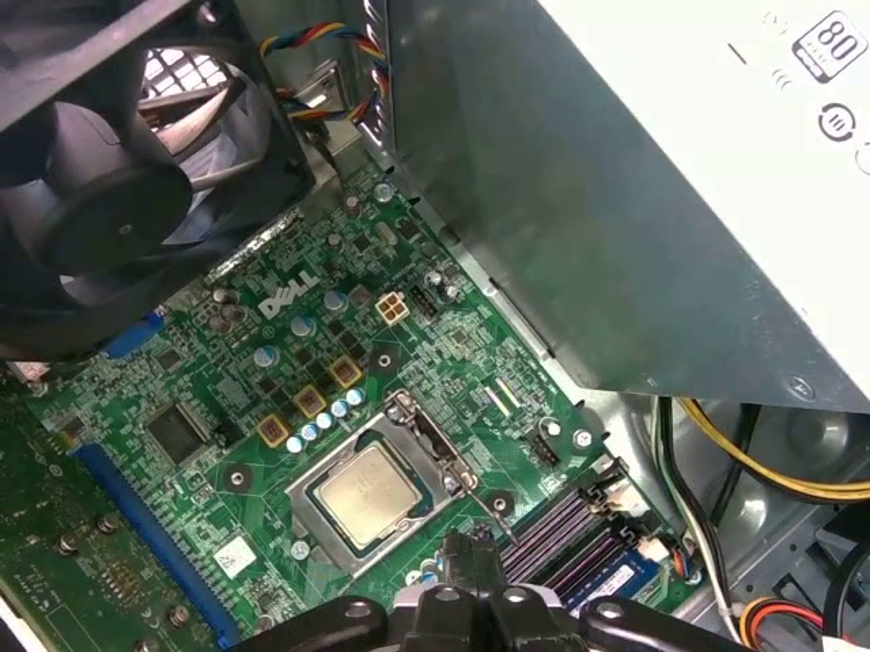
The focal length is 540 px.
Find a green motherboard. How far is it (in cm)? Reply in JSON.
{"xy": [249, 424], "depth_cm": 21.8}
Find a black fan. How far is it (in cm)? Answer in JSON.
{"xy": [128, 193], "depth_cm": 11.6}
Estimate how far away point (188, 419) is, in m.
0.215
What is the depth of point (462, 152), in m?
0.163
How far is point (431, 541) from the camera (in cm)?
21.3
